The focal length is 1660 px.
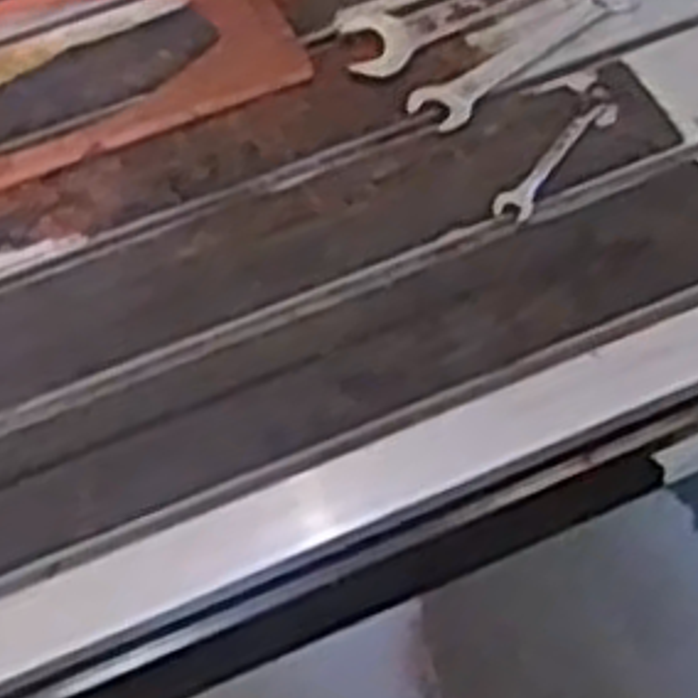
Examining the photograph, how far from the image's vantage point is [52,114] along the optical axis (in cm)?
110.9

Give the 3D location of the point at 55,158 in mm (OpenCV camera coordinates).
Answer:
(-191, -124, 1077)

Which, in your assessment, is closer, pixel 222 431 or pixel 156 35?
pixel 222 431

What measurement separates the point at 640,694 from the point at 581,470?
0.715 meters

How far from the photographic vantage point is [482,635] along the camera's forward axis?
1685 millimetres

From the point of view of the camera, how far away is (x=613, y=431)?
0.987 m

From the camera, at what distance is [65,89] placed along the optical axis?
1.120 meters

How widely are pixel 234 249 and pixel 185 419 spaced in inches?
4.64

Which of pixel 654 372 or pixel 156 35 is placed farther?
pixel 156 35

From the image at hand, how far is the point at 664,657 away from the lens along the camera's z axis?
5.521 feet

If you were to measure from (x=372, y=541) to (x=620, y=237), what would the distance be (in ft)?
0.788

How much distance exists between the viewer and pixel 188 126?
1.090m

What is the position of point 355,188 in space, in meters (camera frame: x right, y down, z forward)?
(0.004, -0.103, 1.057)

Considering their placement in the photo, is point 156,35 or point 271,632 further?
point 156,35

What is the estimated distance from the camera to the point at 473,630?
1.681 m

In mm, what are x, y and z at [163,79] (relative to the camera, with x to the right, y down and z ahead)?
(-127, -183, 1122)

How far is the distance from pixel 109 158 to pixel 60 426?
19.3cm

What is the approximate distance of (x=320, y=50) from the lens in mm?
1117

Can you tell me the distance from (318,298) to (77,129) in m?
0.212

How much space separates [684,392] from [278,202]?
27.7cm

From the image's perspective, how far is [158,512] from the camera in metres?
0.930
